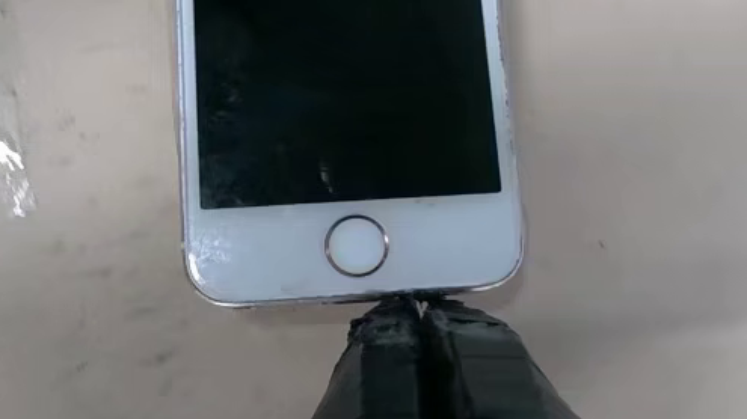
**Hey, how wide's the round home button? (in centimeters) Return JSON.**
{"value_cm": 1.0}

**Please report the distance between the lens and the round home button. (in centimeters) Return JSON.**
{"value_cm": 9.9}

